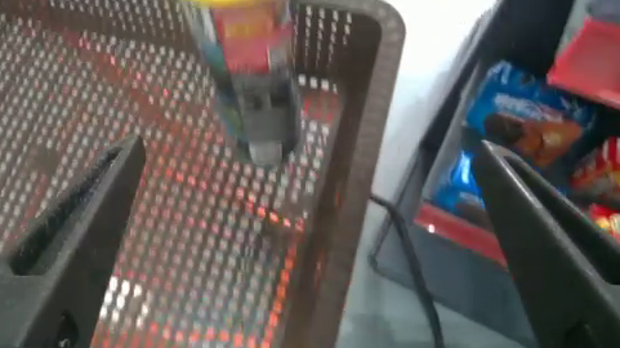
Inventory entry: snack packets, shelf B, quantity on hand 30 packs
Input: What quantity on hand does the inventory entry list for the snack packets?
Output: 30 packs
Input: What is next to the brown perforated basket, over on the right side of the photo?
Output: A dark bin holding colourful packets
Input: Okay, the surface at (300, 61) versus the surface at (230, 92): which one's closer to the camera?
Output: the surface at (230, 92)
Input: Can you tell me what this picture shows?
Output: A blurry wrist-camera view shows two dark gripper fingers above a brown perforated basket with a colourful cylindrical container in it, beside a dark bin of brightly coloured snack packets.
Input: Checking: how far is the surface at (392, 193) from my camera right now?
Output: 116.4 centimetres
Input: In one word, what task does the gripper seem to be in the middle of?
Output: Sorting
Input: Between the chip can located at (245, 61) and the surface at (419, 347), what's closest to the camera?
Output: the chip can located at (245, 61)
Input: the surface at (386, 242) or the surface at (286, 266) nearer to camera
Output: the surface at (286, 266)
